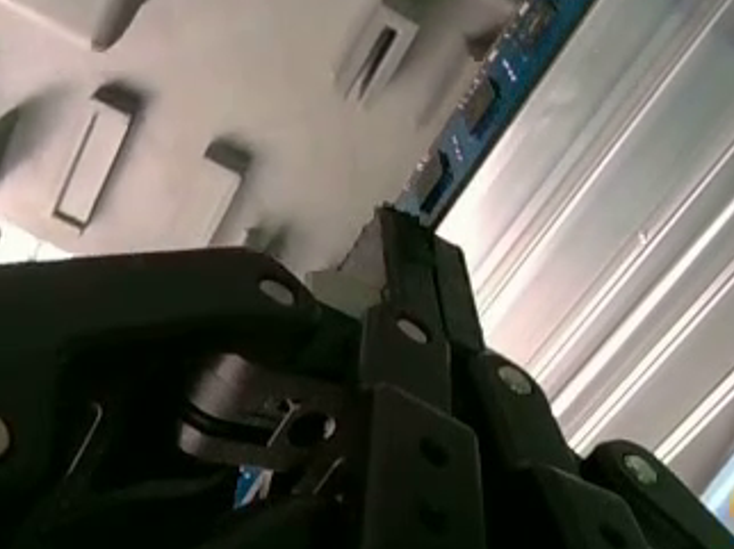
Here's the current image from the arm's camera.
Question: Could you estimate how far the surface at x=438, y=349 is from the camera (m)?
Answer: The distance between the lens and the surface at x=438, y=349 is 0.125m.

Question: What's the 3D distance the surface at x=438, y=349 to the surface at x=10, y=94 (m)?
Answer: A string stretched from the surface at x=438, y=349 to the surface at x=10, y=94 would measure 0.284m.

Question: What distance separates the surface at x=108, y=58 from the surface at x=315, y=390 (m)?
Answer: The Euclidean distance from the surface at x=108, y=58 to the surface at x=315, y=390 measures 0.266m.

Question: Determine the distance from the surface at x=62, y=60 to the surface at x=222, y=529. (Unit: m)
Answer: Straight-line distance, the surface at x=62, y=60 to the surface at x=222, y=529: 0.302m.

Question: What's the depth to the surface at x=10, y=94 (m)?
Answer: The surface at x=10, y=94 is at a depth of 0.352m.

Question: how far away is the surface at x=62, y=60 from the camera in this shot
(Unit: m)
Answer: In this image, the depth of the surface at x=62, y=60 is roughly 0.346m.

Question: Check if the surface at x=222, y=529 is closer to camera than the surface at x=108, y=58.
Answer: Yes.

